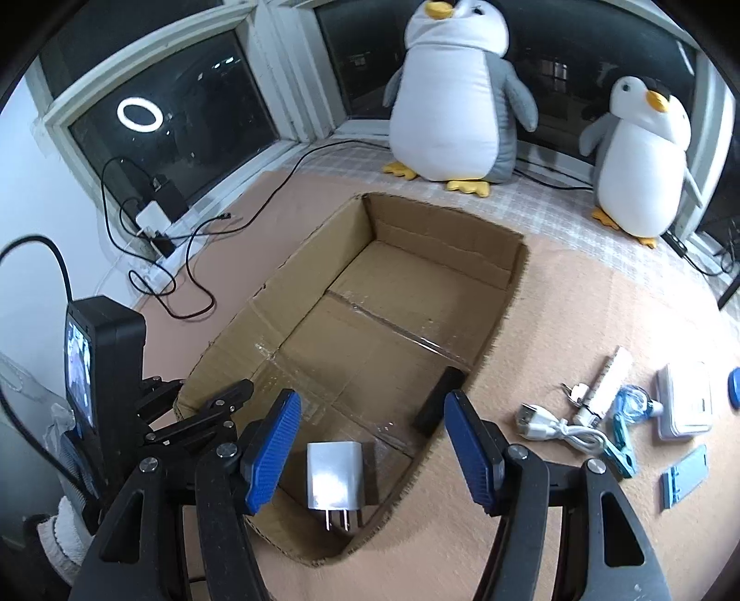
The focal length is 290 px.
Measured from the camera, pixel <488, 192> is 0.322m away.
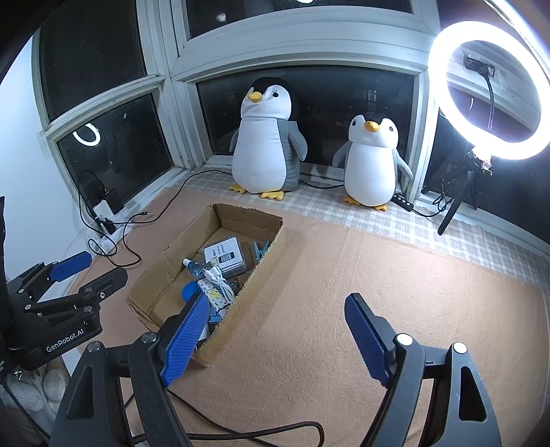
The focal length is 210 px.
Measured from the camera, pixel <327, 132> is 0.502m away.
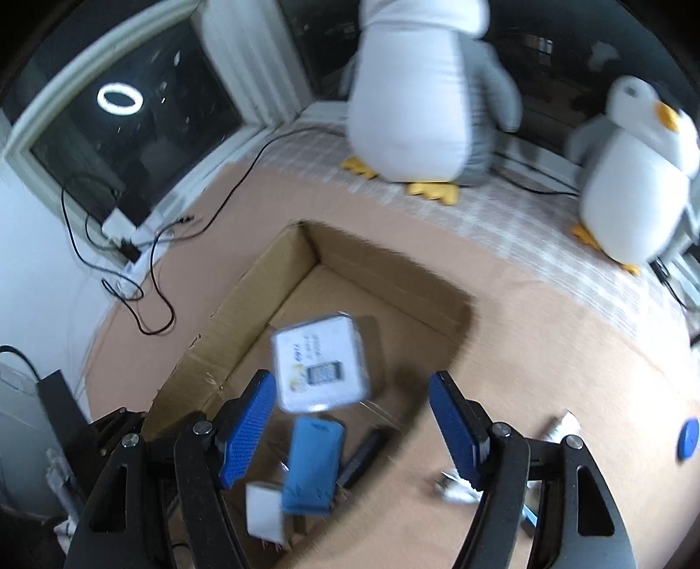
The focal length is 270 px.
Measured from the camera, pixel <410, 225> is 0.273m away.
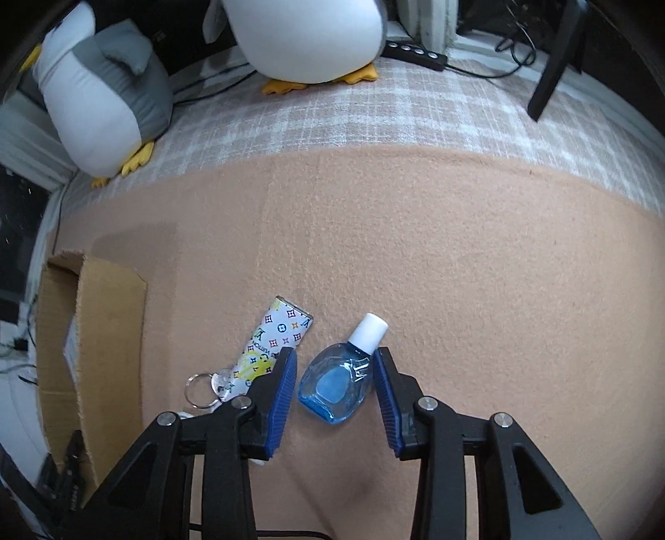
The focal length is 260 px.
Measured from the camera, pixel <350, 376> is 0.108m away.
